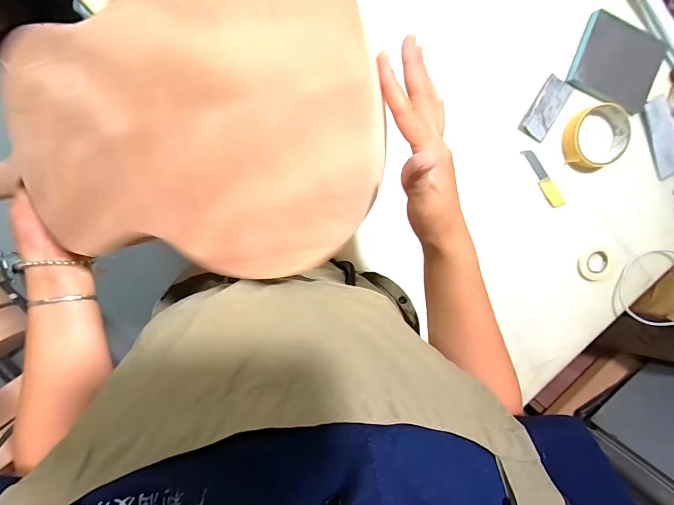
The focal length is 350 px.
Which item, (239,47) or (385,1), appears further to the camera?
(385,1)

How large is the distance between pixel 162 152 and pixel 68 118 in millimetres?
84

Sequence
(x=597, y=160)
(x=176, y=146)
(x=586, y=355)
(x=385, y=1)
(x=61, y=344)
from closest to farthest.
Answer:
(x=176, y=146), (x=61, y=344), (x=597, y=160), (x=385, y=1), (x=586, y=355)

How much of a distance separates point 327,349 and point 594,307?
0.528m

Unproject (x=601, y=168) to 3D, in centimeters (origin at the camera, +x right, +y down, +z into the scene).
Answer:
(38.7, -12.2, 51.1)

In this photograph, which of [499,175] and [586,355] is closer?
[499,175]

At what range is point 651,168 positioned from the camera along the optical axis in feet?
1.647

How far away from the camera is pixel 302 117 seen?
217 mm

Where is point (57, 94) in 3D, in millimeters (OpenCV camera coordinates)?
(-210, -119, 263)

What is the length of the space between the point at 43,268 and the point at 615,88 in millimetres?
730

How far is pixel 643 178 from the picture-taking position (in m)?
0.498

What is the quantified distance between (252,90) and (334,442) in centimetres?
20.4

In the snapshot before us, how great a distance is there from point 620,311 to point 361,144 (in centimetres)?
54.6

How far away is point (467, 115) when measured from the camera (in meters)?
0.534

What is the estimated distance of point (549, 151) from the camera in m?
0.503

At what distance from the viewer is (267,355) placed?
181 millimetres

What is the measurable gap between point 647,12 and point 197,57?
2.013 feet

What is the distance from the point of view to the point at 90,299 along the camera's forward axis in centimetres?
35.1

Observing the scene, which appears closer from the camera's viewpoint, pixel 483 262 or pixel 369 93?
pixel 369 93

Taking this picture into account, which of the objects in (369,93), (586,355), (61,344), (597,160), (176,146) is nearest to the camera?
(369,93)

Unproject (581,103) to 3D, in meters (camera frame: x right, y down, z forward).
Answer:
(0.338, -0.206, 0.482)

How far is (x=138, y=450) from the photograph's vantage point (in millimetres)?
147

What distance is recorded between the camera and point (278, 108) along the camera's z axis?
21.9 centimetres
